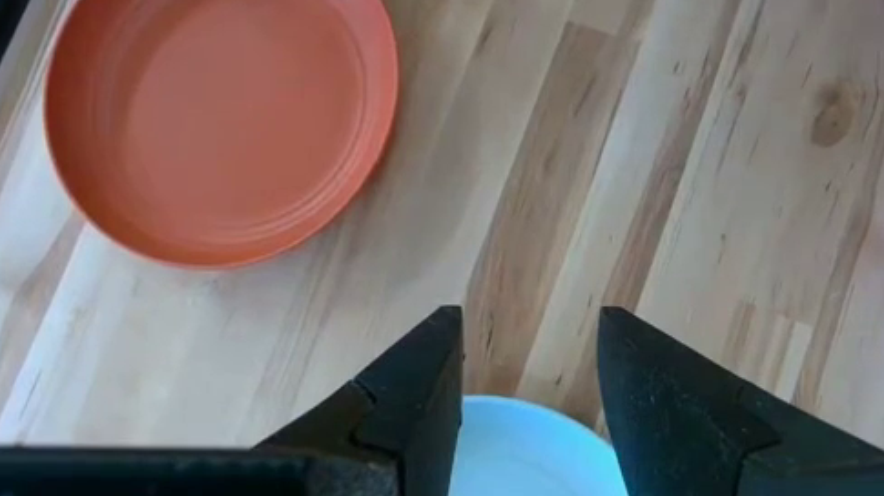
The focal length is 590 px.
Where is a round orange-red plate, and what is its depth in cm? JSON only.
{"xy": [221, 82], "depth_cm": 34.0}
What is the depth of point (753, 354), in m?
0.306
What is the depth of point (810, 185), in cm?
31.5
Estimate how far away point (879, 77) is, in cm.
31.9
